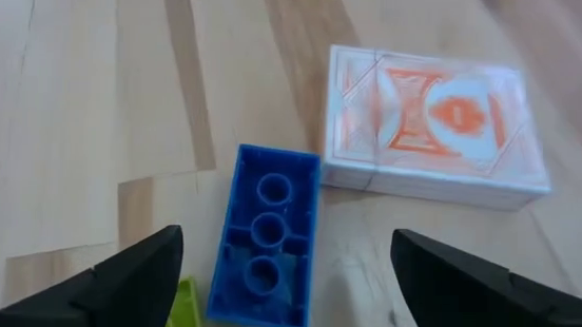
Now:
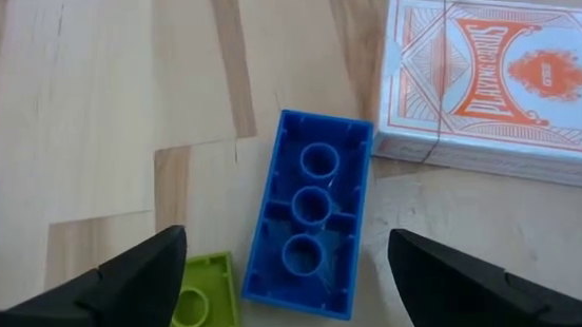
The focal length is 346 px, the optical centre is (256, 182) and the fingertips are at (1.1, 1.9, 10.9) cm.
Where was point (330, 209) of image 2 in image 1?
[285, 232]
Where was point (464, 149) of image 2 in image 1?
[398, 177]
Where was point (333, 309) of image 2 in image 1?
[292, 324]
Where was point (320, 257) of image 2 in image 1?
[278, 277]
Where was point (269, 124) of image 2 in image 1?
[228, 158]
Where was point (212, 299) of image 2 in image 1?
[177, 323]
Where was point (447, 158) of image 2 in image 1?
[385, 186]
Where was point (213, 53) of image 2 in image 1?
[174, 93]
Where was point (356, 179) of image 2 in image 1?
[308, 205]
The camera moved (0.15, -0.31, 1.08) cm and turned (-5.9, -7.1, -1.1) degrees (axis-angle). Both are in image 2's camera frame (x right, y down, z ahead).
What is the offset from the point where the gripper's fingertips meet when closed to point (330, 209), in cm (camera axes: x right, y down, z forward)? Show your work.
In image 1: (285, 232)
Lens distortion: small
Corrected for the turn = (285, 232) rotated by (5.9, 7.1, 1.1) degrees = (328, 198)
Parallax in y = 198 - 209 = -11 px
Pixels from centre = 198 - 182 = 16 px
Depth = (focal length * move down - pixels from centre * move ahead) / parallax = (346 * (-0.31) - 16 * 1.08) / (-11) = (-107.26 - 17.28) / (-11) = -124.54 / (-11) = 11.3 cm
Right of the camera = (x - centre x) * depth / focal length = (330 - 256) * 11.3 / 346 = 2.4 cm
Down from the camera = (y - centre y) * depth / focal length = (209 - 182) * 11.3 / 346 = 0.9 cm
Offset = (right, down, depth) - fingertips = (2.4, 0.9, 11.3) - (1.1, 1.9, 10.9) = (1.3, -1.0, 0.4) cm
If I closed now, would that point be between the fingertips? maybe
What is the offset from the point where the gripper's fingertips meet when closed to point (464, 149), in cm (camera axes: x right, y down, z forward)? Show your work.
In image 1: (398, 177)
Lens distortion: small, but the point shifts too little to triangulate reliably
Depth by eye ~ 11.9 cm
Right of the camera = (x - centre x) * depth / focal length = (464 - 256) * 11.9 / 346 = 7.2 cm
Down from the camera = (y - centre y) * depth / focal length = (149 - 182) * 11.9 / 346 = -1.1 cm
Offset = (right, down, depth) - fingertips = (7.2, -1.1, 11.9) - (1.1, 1.9, 10.9) = (6.1, -3.0, 1.0) cm
If I closed now, would that point be between the fingertips? no
